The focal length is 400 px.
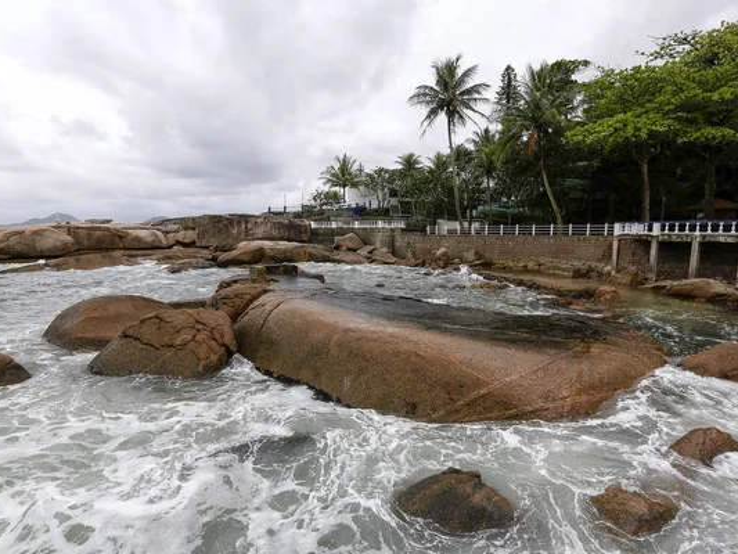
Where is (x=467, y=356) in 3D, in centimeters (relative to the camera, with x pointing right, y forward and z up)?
(150, 616, -122)

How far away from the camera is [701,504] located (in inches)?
167

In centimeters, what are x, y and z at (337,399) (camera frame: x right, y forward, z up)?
(-52, 640, -198)

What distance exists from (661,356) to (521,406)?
4016 mm

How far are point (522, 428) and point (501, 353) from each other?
116cm

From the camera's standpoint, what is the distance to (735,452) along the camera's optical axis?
16.6 feet

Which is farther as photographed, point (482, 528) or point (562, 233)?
point (562, 233)

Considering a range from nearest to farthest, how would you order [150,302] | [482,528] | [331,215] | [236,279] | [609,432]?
[482,528] → [609,432] → [150,302] → [236,279] → [331,215]

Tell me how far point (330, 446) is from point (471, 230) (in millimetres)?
26193

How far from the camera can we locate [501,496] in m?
4.20

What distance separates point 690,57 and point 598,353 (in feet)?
67.6

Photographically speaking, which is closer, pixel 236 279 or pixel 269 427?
pixel 269 427

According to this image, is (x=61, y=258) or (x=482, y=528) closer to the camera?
(x=482, y=528)

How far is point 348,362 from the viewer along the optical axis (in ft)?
21.6

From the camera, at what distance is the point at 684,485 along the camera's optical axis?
4.50 metres

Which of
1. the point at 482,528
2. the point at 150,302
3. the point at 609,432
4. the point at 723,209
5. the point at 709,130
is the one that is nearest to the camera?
the point at 482,528

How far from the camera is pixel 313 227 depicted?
3893 cm

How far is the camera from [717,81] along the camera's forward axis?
17.8 m

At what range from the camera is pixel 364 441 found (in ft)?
17.7

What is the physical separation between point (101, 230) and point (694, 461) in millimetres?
35244

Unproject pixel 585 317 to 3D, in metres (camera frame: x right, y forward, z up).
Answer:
(6.24, 11.73, -1.18)

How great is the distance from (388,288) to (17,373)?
13629 mm

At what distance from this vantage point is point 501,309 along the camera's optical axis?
13.7m
